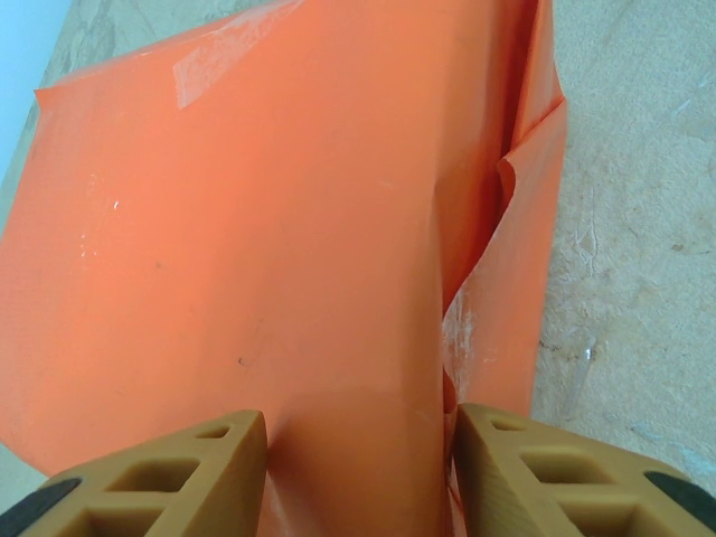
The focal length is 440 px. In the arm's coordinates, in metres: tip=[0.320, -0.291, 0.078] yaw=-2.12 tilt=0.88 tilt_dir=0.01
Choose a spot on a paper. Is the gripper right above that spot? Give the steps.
Paper: at (247, 224)
Spot straight below the gripper: (357, 424)
Offset right in the image ≈ -0.023 m
Offset up in the image ≈ 0.045 m
Image right, in the arm's axes = (cos(yaw), sin(yaw)) = (cos(-2.12), sin(-2.12)) = (-0.522, -0.853)
Image up, in the arm's axes = (-sin(yaw), cos(yaw)) = (0.853, -0.522)
Move = offset right * image right + offset up * image up = -0.023 * (-0.522, -0.853) + 0.045 * (0.853, -0.522) = (0.050, -0.004) m
New position = tip + move = (0.320, -0.291) + (0.050, -0.004) = (0.370, -0.295) m
Distance to move = sqrt(0.050^2 + (-0.004)^2) = 0.050 m
Lined up (within 0.02 m)? 0.050 >= 0.02, so no
